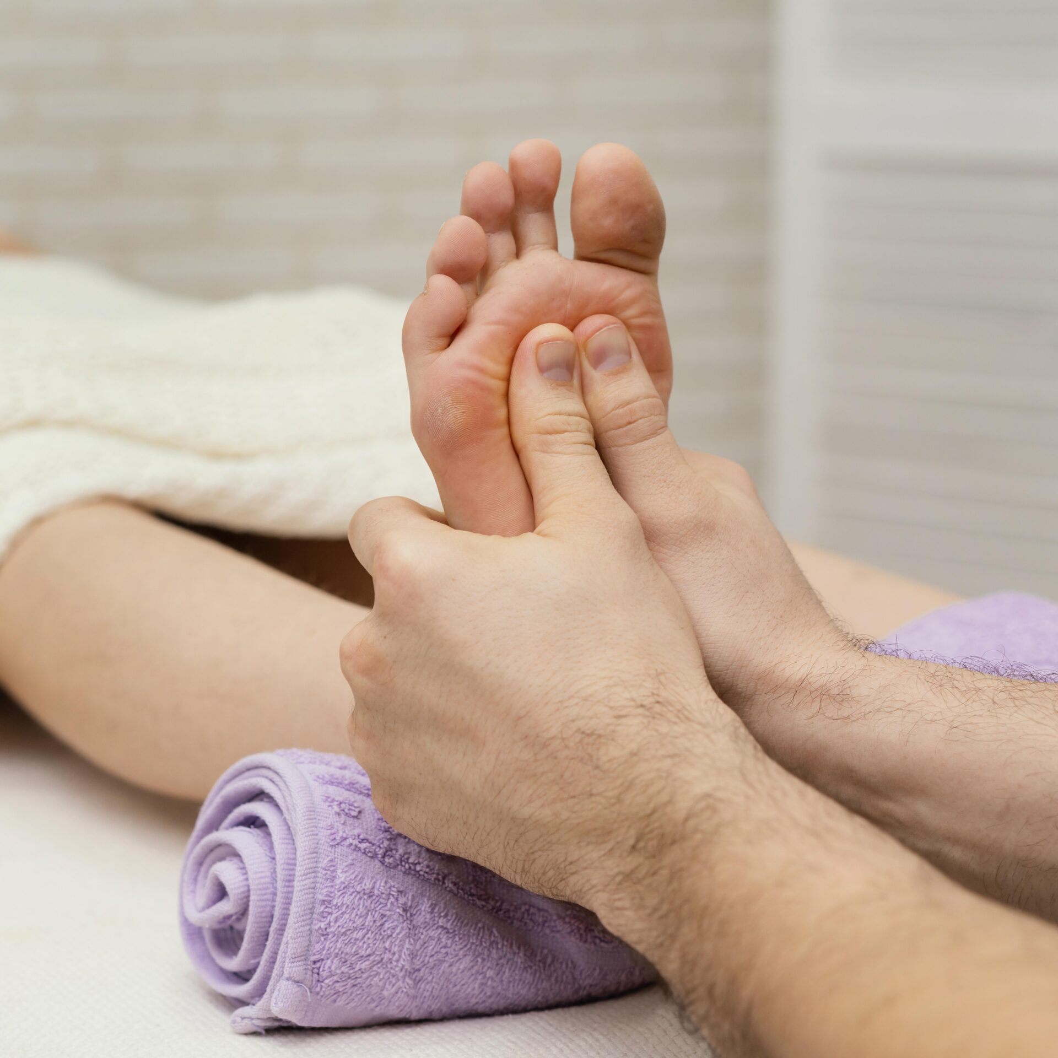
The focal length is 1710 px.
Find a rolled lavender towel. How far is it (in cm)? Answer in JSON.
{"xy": [367, 911], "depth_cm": 64.4}
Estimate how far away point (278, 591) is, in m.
0.796
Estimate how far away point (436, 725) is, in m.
0.608
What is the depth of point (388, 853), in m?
0.657
